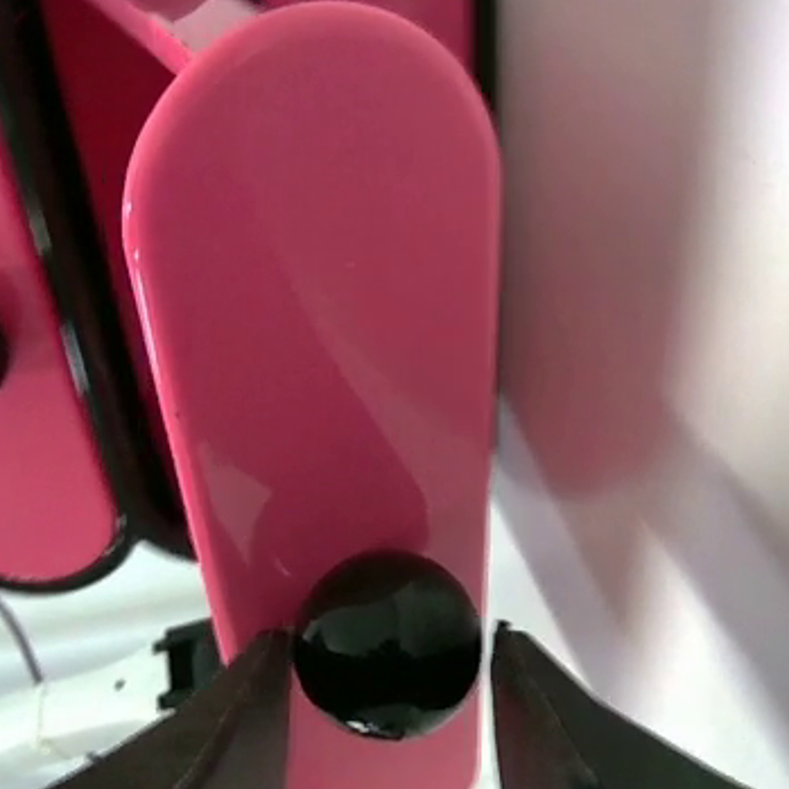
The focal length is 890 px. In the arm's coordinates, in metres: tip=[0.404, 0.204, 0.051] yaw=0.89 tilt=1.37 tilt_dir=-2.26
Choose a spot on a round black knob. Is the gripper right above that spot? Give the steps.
Round black knob: pixel (387, 634)
Where the gripper would land: (728, 586)
Gap right in the picture: about 0.006 m (as if seen from straight overhead; perspective puts the point's pixel left of the landing spot)
Gap up in the picture: about 0.014 m (as if seen from straight overhead; perspective puts the point's pixel below the landing spot)
Picture right, in the arm's axes = (cos(yaw), sin(yaw)) = (cos(0.89), sin(0.89)) = (0.629, 0.777)
Picture up, in the arm's axes = (-sin(yaw), cos(yaw)) = (-0.777, 0.629)
Move = gap right * picture right + gap up * picture up = 0.006 * (0.629, 0.777) + 0.014 * (-0.777, 0.629) = (-0.007, 0.013) m
New position = tip + move = (0.404, 0.204) + (-0.007, 0.013) = (0.397, 0.217) m
Length of the move = sqrt((-0.007)^2 + 0.013^2) = 0.015 m
Lined up (within 0.02 m)? 0.015 < 0.02, so yes
